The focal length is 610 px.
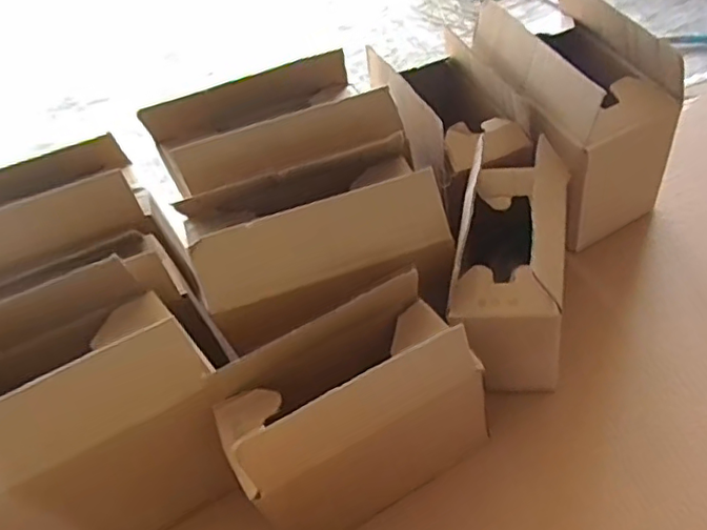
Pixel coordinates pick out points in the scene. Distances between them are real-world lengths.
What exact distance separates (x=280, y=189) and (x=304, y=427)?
0.919 feet

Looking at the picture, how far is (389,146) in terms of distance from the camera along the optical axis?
613 mm

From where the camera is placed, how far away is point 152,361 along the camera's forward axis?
1.613 ft

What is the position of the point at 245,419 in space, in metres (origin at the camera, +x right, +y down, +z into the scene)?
(-0.081, 0.123, 0.497)

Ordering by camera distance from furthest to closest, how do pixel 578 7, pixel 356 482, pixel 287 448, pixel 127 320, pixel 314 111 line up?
pixel 578 7 → pixel 314 111 → pixel 127 320 → pixel 356 482 → pixel 287 448

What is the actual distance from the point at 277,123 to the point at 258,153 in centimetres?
3.4

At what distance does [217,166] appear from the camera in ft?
2.062

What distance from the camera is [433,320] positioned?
21.08 inches

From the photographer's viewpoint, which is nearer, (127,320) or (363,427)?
(363,427)

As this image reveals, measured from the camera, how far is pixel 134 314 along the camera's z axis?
570mm

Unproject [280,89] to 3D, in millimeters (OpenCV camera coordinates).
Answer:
(-74, -194, 723)

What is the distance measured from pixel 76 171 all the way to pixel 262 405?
0.385 meters

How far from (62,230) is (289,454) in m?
0.386

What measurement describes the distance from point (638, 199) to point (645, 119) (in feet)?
0.345

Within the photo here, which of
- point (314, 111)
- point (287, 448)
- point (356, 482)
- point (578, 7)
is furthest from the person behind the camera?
point (578, 7)

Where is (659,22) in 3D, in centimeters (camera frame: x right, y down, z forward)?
(130.1, -103.2, 246.0)

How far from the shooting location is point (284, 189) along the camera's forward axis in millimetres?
646

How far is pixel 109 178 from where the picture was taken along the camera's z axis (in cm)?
67.8

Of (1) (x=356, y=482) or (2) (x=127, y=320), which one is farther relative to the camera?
(2) (x=127, y=320)

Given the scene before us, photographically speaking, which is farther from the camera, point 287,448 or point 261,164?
point 261,164

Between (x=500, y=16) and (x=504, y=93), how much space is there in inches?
3.47

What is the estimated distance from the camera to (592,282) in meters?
0.674

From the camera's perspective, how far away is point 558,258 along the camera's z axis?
0.548 m
